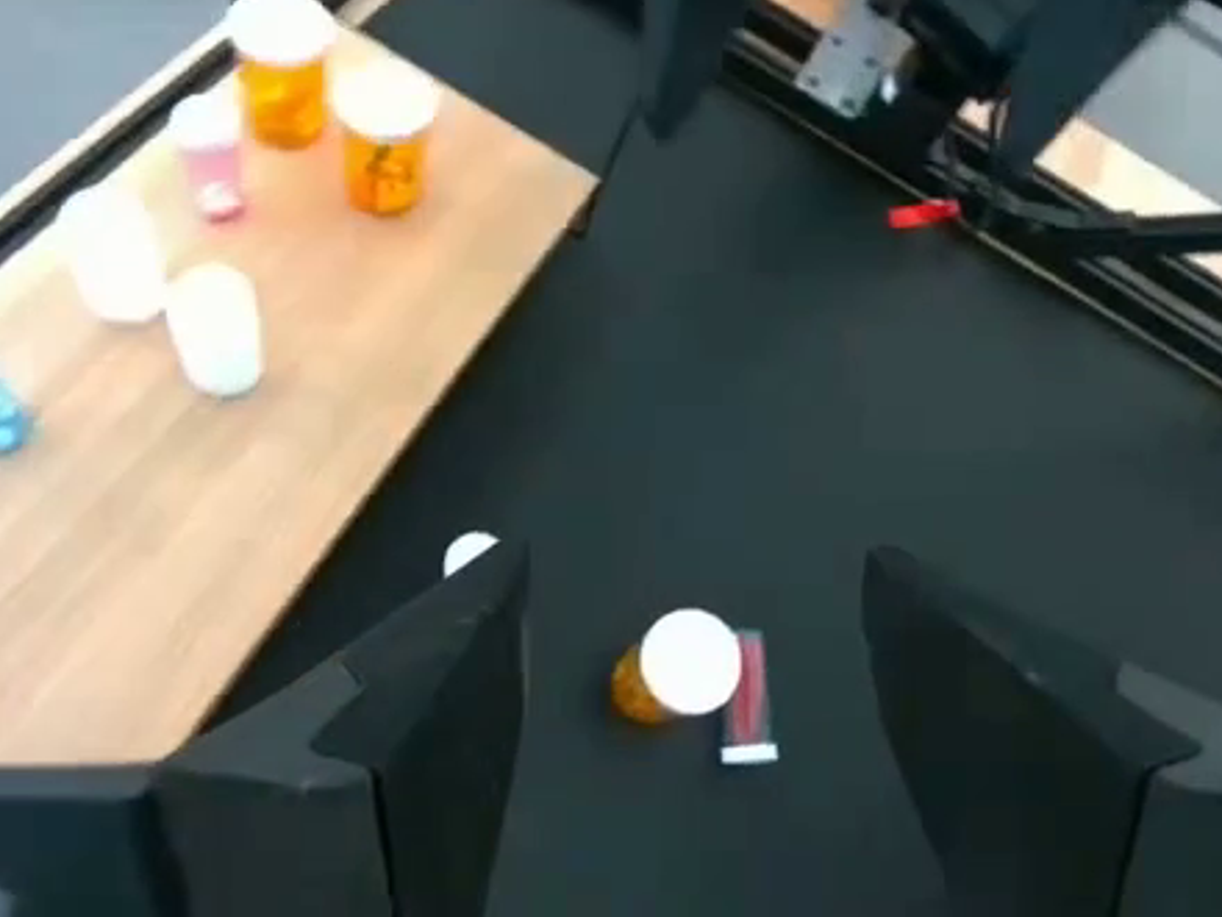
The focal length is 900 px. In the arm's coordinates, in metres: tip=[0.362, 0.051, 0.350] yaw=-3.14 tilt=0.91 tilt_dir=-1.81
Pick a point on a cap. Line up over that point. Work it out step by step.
Cap: at (687, 657)
Where the gripper would land: (420, 845)
Offset right in the image ~ 0.097 m
Offset up in the image ~ 0.070 m
Image right, in the arm's axes = (cos(yaw), sin(yaw)) = (cos(-3.14), sin(-3.14)) = (-1.000, -0.002)
Image up, in the arm's axes = (-sin(yaw), cos(yaw)) = (0.002, -1.000)
Move = offset right * image right + offset up * image up = 0.097 * (-1.000, -0.002) + 0.070 * (0.002, -1.000) = (-0.097, -0.070) m
Target = tip + move = (0.362, 0.051) + (-0.097, -0.070) = (0.265, -0.019) m
Length of the move = sqrt((-0.097)**2 + (-0.070)**2) = 0.120 m
Lined up to begin with (within 0.02 m)? 0.120 >= 0.02, so no
